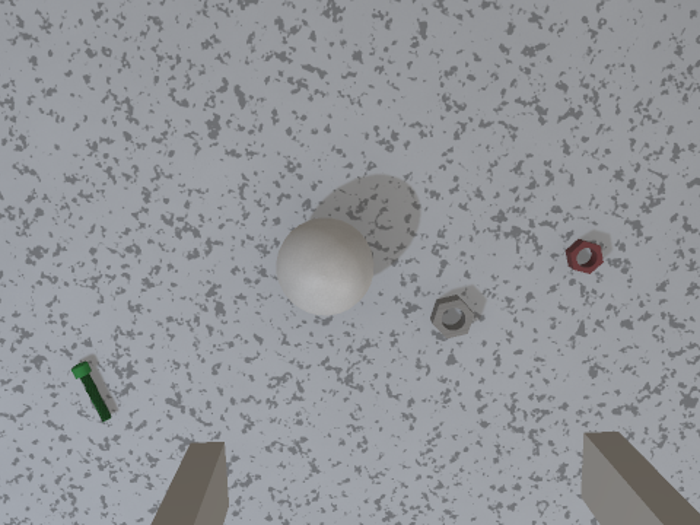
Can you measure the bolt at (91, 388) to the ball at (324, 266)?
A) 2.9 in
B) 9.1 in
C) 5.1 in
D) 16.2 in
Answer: C
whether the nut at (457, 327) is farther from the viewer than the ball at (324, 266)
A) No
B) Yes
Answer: B
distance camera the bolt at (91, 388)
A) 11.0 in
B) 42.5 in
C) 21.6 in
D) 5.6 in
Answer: A
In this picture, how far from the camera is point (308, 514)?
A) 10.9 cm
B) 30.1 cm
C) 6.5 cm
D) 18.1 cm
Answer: B
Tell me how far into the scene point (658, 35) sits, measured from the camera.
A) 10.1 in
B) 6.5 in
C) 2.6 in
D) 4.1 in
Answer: A
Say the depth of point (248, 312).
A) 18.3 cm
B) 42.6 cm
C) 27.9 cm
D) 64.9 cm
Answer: C
